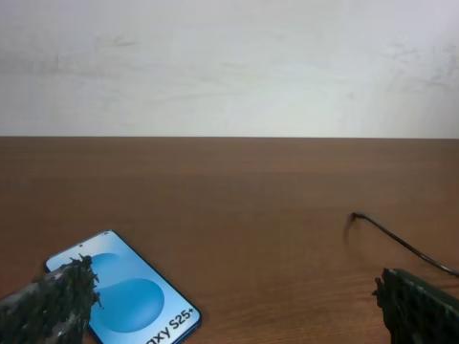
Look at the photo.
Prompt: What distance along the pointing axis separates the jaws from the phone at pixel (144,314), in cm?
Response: 11.8 centimetres

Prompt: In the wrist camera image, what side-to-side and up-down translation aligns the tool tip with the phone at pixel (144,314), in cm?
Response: left 8.5 centimetres, down 15.9 centimetres

